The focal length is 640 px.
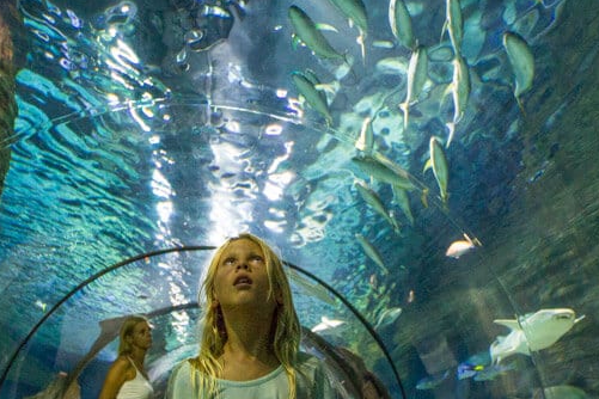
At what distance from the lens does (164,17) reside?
16.5 ft

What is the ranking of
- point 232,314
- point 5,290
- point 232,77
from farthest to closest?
point 5,290, point 232,77, point 232,314

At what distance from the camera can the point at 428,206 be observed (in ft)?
21.5

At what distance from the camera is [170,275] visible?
10469 mm

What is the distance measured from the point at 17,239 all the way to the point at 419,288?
4.86 metres

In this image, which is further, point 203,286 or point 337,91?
point 337,91

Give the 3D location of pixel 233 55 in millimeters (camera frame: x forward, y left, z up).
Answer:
(5528, 560, 1214)

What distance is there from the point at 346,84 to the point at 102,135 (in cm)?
268

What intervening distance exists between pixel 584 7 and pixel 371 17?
1491mm

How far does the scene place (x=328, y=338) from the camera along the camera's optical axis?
10.6m

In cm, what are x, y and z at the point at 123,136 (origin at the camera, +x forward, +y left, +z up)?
(680, 186, 66)

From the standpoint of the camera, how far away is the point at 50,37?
516 centimetres

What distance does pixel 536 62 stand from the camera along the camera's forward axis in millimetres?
4857

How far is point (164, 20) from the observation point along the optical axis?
199 inches

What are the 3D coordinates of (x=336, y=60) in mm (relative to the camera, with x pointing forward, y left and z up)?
(5460, -305, 1153)

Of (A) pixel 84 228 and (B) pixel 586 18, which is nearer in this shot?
(B) pixel 586 18

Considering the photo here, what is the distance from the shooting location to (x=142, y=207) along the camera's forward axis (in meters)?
8.37

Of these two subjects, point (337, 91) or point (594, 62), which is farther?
point (337, 91)

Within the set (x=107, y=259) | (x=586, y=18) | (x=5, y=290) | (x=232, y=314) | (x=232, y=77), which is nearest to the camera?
(x=232, y=314)

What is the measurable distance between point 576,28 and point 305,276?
5.72m

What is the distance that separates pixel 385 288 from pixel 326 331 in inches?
94.8

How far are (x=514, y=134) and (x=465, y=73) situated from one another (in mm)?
758

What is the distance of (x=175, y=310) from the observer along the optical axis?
11.8 m
